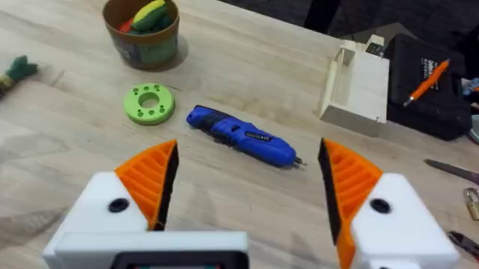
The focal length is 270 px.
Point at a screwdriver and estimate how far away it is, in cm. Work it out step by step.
Pixel: (243, 136)
Edge pixels: (189, 112), (302, 162)
Span in the image = √((302 - 189)² + (162 - 112)²) = 124 px
Real span ≈ 22.2 cm
Distance from the camera = focal length × real span / span in the image = 270 × 22.2 / 124 = 48.3 cm
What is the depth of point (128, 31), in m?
0.526
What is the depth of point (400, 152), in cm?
54.4
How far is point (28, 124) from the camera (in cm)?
47.7
